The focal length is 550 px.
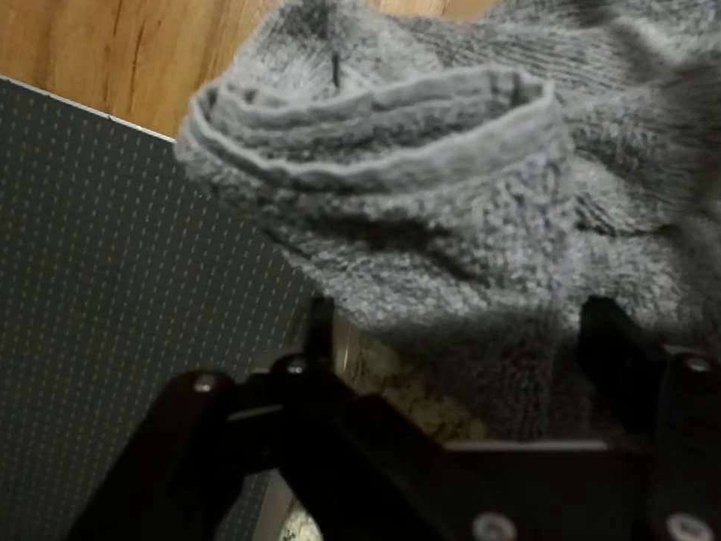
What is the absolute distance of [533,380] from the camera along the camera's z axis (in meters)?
0.156

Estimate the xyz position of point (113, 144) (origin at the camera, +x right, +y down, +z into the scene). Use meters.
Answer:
(-0.461, -0.236, 1.031)

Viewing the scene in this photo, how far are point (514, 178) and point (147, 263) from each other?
3.466 feet

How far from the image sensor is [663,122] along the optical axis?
152 mm

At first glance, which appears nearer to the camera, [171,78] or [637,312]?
[637,312]

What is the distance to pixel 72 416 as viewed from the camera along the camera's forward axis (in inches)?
46.55

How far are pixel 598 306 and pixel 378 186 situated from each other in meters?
0.072

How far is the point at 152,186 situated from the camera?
3.445 ft

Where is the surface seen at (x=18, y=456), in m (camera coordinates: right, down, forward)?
(-0.751, 0.408, 1.211)

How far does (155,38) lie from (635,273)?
100.6 cm

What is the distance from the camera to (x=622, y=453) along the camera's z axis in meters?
0.097

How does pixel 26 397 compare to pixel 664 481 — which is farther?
pixel 26 397

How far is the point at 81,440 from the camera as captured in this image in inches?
47.22

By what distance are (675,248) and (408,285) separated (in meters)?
0.083

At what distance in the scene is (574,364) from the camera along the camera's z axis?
160 millimetres

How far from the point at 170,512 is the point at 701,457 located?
0.080m

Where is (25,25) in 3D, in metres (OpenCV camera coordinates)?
(-0.589, -0.430, 0.970)

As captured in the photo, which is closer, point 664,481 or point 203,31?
point 664,481

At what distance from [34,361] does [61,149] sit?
0.449 meters

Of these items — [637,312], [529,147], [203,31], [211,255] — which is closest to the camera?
[529,147]

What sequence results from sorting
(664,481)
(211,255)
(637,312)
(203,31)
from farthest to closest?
(211,255), (203,31), (637,312), (664,481)

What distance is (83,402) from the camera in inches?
46.17

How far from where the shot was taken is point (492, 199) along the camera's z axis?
0.140m
